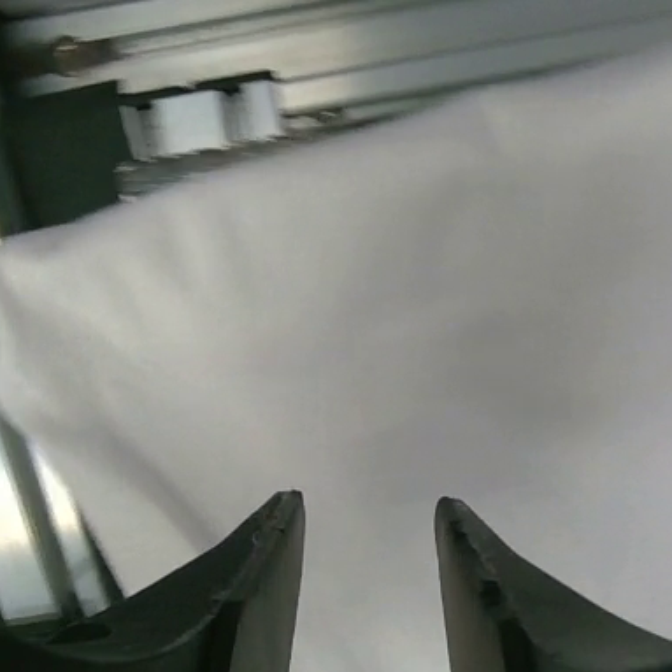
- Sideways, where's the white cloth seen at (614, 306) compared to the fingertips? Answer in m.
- 0.073 meters right
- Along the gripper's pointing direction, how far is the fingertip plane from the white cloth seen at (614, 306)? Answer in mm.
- 81 millimeters
